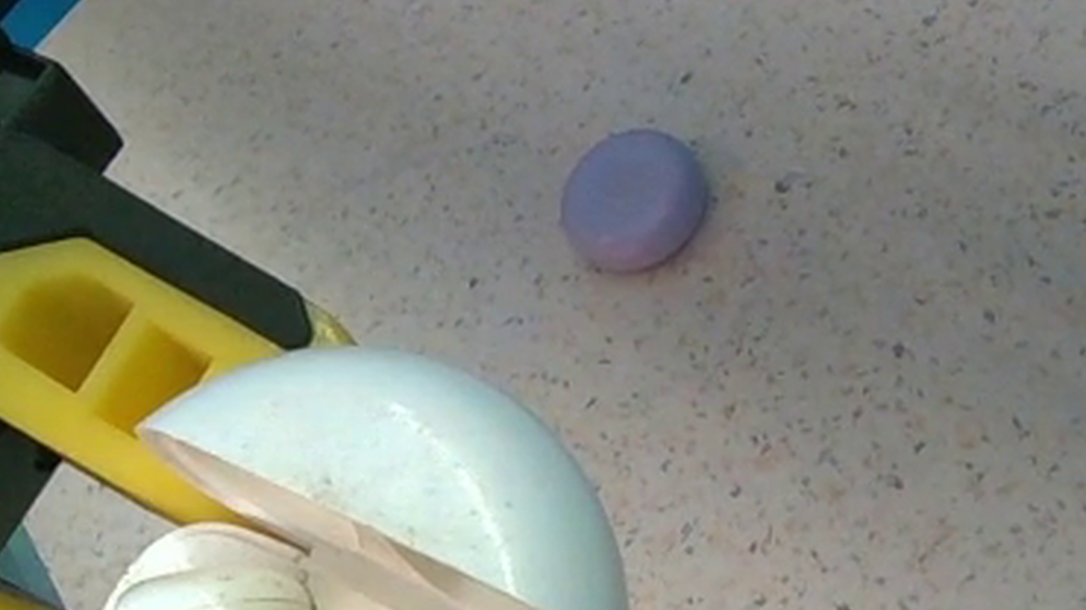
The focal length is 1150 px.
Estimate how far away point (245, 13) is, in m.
0.565
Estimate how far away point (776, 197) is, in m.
0.369
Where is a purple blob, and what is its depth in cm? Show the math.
Location: (635, 197)
Opposite edges: (581, 255), (689, 147)
Span in pixels = sqrt((689 - 581)^2 + (255 - 147)^2) = 153 px
Real span ≈ 4.9 cm
Distance from the camera = focal length * real span / span in pixels = 1150 * 4.9 / 153 = 36.8 cm
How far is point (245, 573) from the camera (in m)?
0.099
